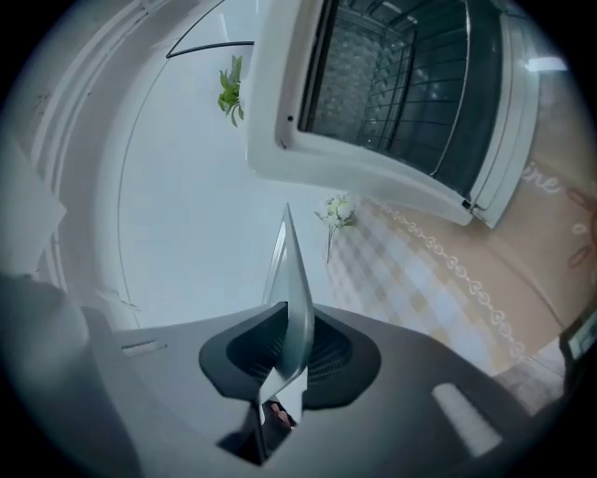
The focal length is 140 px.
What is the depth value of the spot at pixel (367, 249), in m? 0.359
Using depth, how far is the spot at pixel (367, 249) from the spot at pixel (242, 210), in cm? 60.6
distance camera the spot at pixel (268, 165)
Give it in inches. 2.8
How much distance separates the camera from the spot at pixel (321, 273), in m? 0.793
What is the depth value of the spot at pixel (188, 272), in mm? 702
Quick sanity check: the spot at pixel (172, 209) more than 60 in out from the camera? nope
